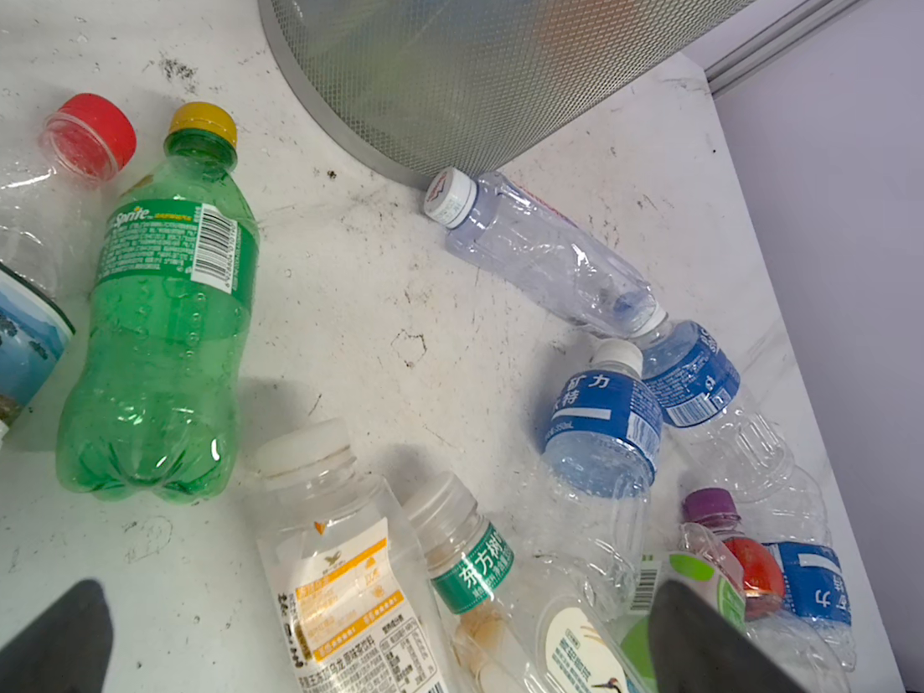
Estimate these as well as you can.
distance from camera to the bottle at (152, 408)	190 mm
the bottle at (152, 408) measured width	57 mm
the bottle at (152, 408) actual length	155 mm
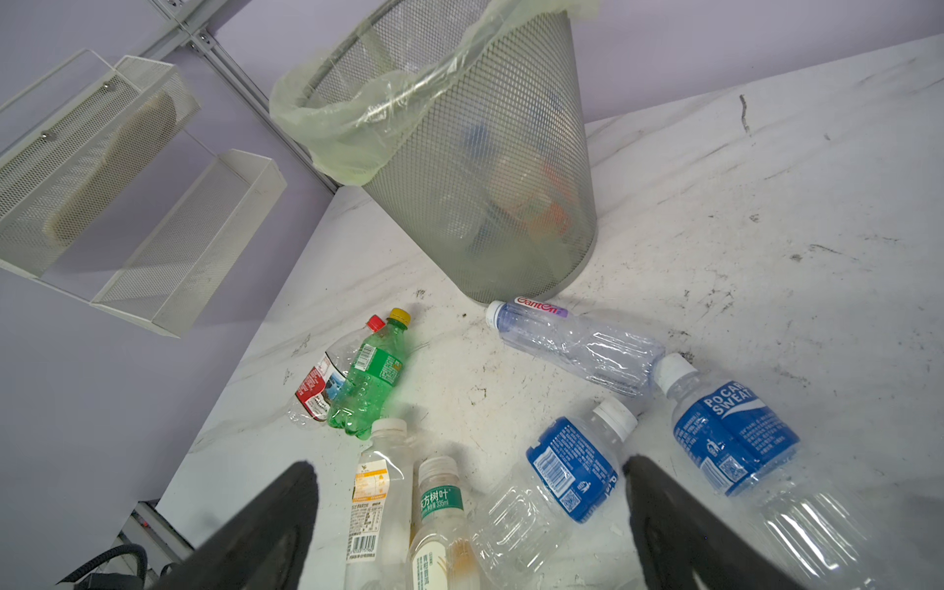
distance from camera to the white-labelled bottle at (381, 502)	327 mm
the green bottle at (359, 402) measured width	56 mm
